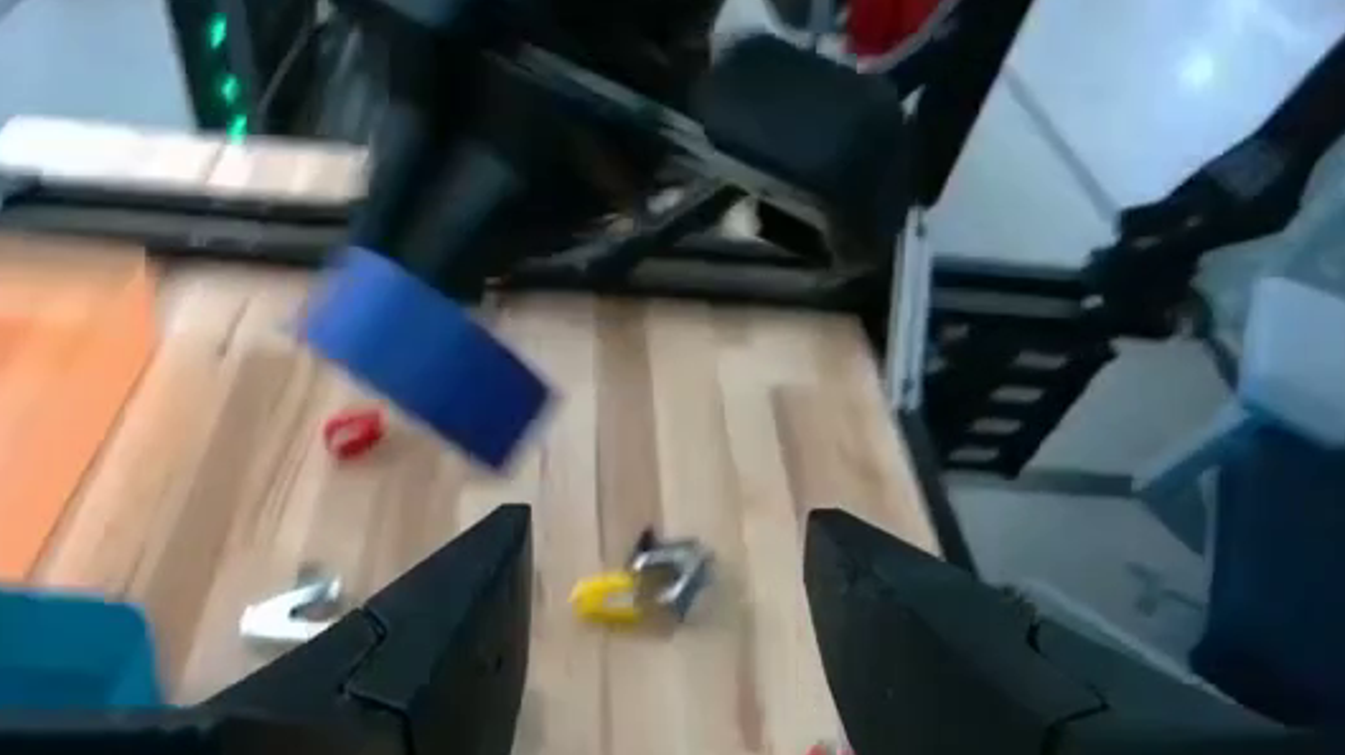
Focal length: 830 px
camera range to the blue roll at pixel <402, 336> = 177 mm
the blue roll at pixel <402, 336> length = 55 mm
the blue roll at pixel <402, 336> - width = 25 mm
